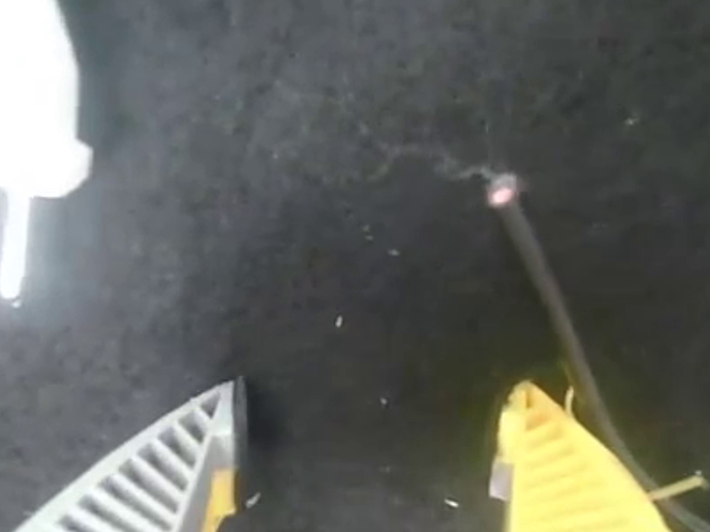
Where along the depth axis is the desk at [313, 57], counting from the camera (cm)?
Approximately 10.1 cm.
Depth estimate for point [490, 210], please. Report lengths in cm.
Approximately 10.8 cm.
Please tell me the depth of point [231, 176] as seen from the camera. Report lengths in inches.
The camera is 4.1 in from point [231, 176].
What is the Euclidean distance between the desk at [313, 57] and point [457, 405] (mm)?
Best guess: 53 mm.
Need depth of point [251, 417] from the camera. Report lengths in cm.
About 11.6 cm from the camera.
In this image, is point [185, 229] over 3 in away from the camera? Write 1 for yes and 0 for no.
1
